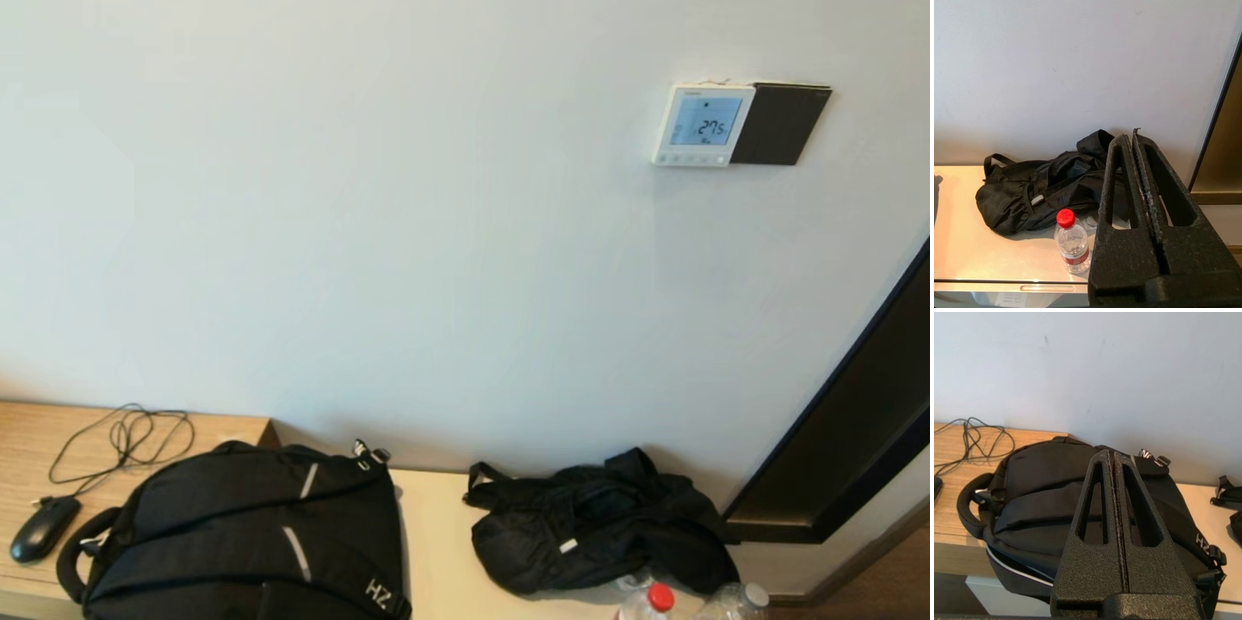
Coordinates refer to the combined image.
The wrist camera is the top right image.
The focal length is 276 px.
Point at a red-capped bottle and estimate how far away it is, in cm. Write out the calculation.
Position in the image: (1072, 241)
Endpoints: (1059, 246), (1087, 236)
Span in the image = sqrt((1087 - 1059)^2 + (246 - 236)^2) = 30 px
True span: about 5.6 cm
Depth = focal length * true span / span in the image = 276 * 5.6 / 30 = 51.5 cm
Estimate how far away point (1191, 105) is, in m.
0.650
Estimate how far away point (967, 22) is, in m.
0.525
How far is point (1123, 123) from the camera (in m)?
0.699
